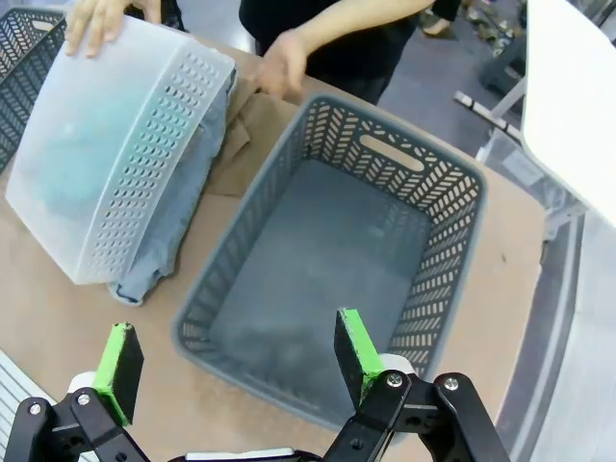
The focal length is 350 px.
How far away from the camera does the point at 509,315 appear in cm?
39.3

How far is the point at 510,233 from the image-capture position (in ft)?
1.431

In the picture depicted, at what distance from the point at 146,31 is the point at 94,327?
14.77 inches

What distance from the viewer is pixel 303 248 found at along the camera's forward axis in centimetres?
42.2

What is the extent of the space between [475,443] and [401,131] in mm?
318

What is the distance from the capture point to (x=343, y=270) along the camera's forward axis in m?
0.413

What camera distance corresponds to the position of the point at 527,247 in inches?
16.80

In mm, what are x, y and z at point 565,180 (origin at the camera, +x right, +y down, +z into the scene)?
(501, -111, 551)

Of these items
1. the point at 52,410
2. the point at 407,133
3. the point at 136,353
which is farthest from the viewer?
the point at 407,133

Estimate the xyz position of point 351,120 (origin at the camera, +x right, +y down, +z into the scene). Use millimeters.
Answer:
(45, -125, 359)

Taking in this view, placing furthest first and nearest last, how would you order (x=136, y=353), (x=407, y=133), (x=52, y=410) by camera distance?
1. (x=407, y=133)
2. (x=136, y=353)
3. (x=52, y=410)

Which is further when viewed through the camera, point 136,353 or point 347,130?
point 347,130

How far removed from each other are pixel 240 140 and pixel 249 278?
0.179m

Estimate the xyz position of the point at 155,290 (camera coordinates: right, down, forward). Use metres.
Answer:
(-0.199, 0.069, 0.418)

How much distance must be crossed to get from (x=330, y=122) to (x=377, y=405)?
33.6cm

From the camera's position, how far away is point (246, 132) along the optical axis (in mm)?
441

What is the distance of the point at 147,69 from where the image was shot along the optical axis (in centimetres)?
26.7

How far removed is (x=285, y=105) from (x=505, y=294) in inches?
15.47

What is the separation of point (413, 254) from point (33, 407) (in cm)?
40.8

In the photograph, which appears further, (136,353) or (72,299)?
(72,299)

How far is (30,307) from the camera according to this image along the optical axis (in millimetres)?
419

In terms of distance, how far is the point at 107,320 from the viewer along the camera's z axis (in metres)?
0.408
